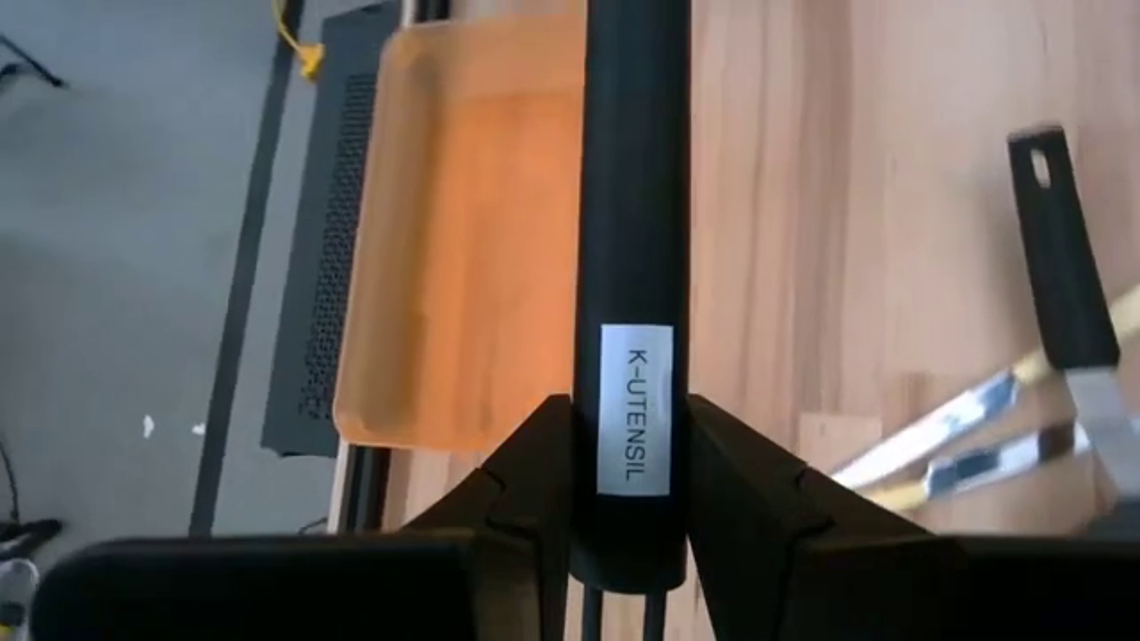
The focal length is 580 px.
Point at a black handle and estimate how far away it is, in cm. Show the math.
Location: (1074, 321)
Opposite edges: (1026, 132), (1086, 366)
Size in the image = √((1086 − 1026)² + (366 − 132)²) = 242 px
Real size ≈ 11.6 cm
Depth = focal length × real size ÷ size in the image = 580 × 11.6 ÷ 242 = 27.8 cm
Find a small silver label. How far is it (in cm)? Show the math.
Location: (635, 412)
Opposite edges: (632, 496), (638, 327)
Size in the image = √((638 − 632)² + (496 − 327)²) = 169 px
Real size ≈ 2.7 cm
Depth = focal length × real size ÷ size in the image = 580 × 2.7 ÷ 169 = 9.3 cm
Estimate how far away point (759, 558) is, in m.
0.07
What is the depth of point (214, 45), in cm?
172.0
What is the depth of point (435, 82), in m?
0.39
